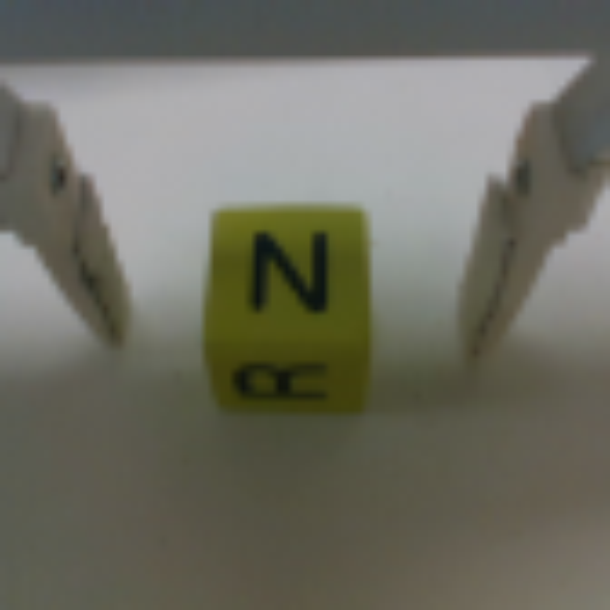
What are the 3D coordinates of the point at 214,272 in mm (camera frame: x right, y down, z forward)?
(-20, -7, 159)

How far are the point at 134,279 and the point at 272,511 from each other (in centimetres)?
7.3

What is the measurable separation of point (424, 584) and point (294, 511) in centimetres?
3.1

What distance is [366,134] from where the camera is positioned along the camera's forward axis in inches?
9.02

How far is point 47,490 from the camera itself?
6.75 inches

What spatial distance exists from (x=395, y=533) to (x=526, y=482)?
0.032 meters

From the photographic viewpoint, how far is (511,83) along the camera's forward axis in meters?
0.237

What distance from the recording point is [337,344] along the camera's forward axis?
15.3 centimetres

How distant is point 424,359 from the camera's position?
19.0 centimetres

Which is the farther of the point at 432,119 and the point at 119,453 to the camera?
the point at 432,119

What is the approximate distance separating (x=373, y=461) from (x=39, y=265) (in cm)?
10.3

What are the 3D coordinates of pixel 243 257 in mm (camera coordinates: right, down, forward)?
(-15, -10, 161)

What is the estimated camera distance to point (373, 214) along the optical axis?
214mm

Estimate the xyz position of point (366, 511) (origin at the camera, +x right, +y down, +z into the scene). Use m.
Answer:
(0.012, 0.046, 0.169)

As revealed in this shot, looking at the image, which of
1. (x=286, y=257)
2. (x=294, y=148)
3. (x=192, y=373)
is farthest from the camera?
(x=294, y=148)

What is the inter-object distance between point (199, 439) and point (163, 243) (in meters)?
0.059

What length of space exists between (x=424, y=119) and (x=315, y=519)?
126 mm

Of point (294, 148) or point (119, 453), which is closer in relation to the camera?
point (119, 453)

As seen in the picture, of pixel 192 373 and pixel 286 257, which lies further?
pixel 192 373

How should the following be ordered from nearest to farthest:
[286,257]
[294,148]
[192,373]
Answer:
1. [286,257]
2. [192,373]
3. [294,148]

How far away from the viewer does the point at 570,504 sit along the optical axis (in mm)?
170

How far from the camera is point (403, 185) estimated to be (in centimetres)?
21.9

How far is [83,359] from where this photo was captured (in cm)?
19.0
